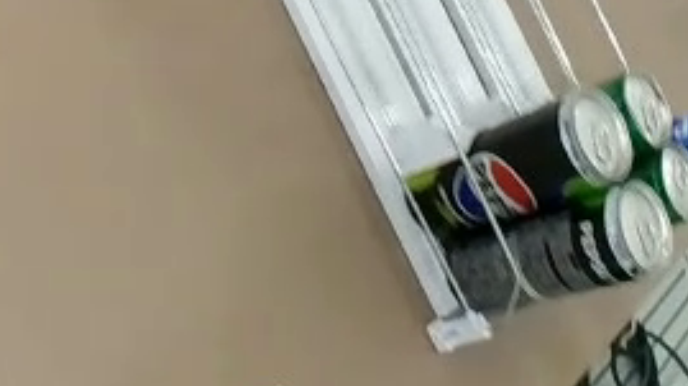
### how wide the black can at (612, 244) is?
4.6 centimeters

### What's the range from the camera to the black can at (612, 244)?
49.0 centimeters

